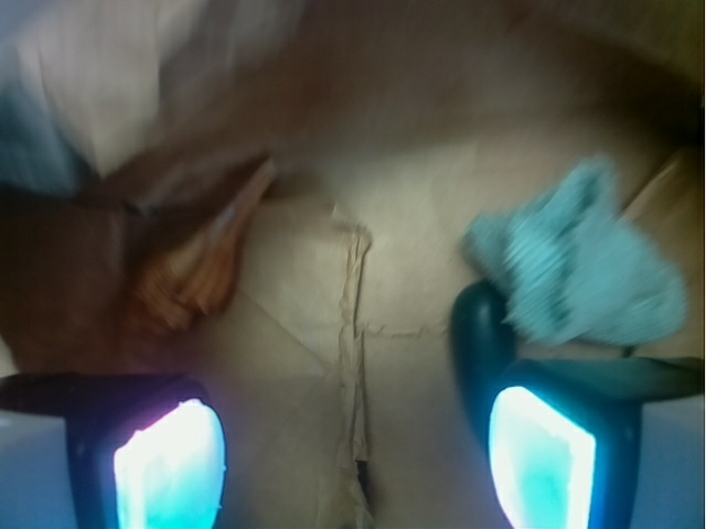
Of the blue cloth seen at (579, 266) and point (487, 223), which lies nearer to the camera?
blue cloth seen at (579, 266)

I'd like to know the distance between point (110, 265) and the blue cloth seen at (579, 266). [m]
0.159

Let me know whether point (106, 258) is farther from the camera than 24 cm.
no

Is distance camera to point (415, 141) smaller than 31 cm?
yes

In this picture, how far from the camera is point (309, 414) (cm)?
15.1

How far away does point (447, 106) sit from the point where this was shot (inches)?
5.5

